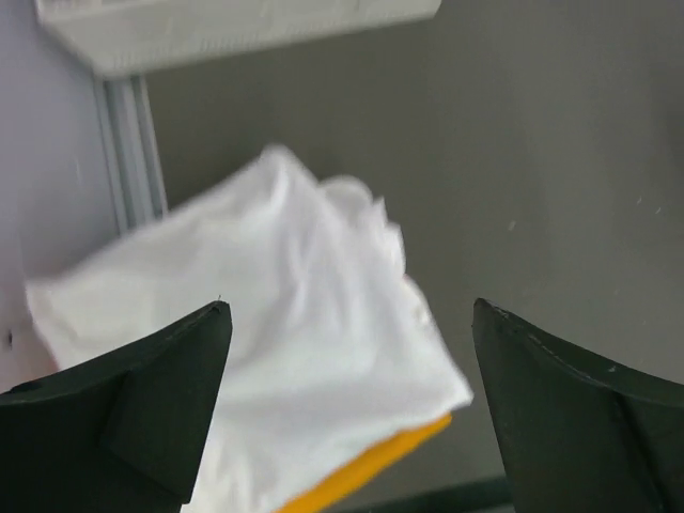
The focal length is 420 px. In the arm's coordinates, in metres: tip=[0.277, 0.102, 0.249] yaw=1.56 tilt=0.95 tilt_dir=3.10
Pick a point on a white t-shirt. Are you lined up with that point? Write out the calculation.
White t-shirt: pixel (289, 353)
Going straight down, the gripper lands at: (345, 301)
Offset right in the image ≈ -0.039 m
Offset up in the image ≈ -0.034 m
Image right, in the arm's axes = (cos(yaw), sin(yaw)) = (cos(1.56), sin(1.56)) = (0.011, 1.000)
Image up, in the arm's axes = (-sin(yaw), cos(yaw)) = (-1.000, 0.011)
Move = offset right × image right + offset up × image up = -0.039 × (0.011, 1.000) + (-0.034) × (-1.000, 0.011) = (0.034, -0.039) m
Target = tip + move = (0.277, 0.102) + (0.034, -0.039) = (0.311, 0.063) m
Length of the move = √(0.034² + (-0.039)²) = 0.052 m
Lined up (within 0.02 m)? 0.052 ≥ 0.02, so no
